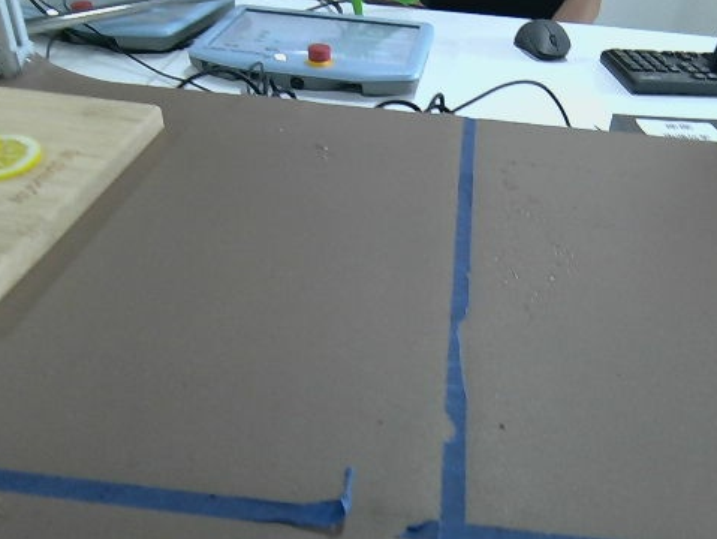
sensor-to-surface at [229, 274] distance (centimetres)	39
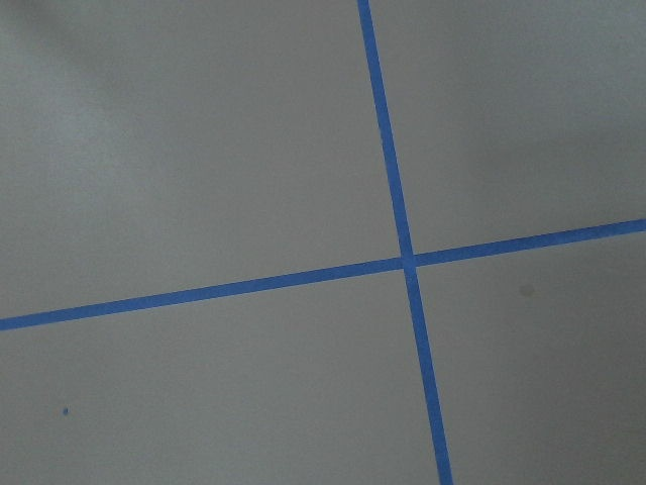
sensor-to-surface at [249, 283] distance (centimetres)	39
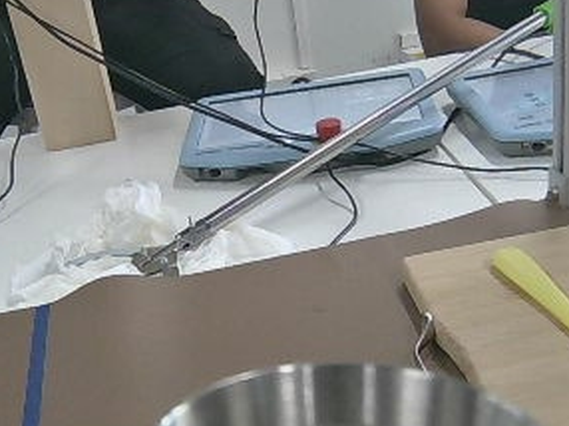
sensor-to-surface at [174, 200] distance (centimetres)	102
